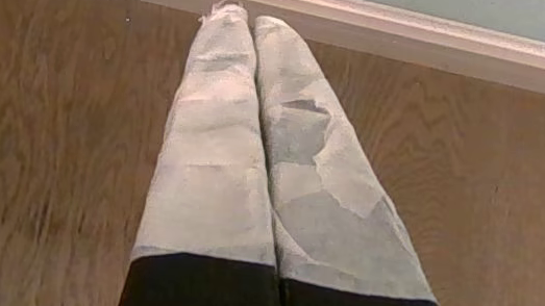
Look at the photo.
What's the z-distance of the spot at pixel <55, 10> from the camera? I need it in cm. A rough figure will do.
The depth of the spot at pixel <55, 10> is 75 cm.
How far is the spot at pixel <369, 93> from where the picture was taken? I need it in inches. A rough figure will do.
Seen from the camera, the spot at pixel <369, 93> lies at a depth of 32 in.
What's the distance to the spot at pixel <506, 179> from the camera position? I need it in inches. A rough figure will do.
In this image, the depth of the spot at pixel <506, 179> is roughly 32 in.
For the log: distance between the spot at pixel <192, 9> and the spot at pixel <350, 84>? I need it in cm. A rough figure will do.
The estimated distance from the spot at pixel <350, 84> to the spot at pixel <192, 9> is 21 cm.
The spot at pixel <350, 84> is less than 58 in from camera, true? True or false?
true
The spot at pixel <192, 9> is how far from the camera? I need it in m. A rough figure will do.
The distance between the lens and the spot at pixel <192, 9> is 0.78 m.
